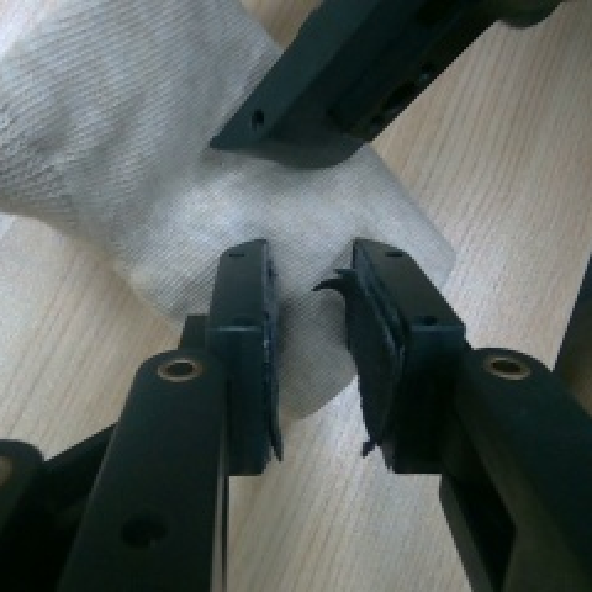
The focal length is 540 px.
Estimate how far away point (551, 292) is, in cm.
13.6
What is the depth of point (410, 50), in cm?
7.8
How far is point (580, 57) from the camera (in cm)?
14.6
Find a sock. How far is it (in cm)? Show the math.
Pixel: (156, 186)
Endpoints: (35, 30), (344, 339)
Apparent size = sqrt((344 - 35)^2 + (339 - 30)^2) = 437 px
Physical size ≈ 7.1 cm
Depth = focal length * physical size / apparent size = 540 * 7.1 / 437 = 8.8 cm
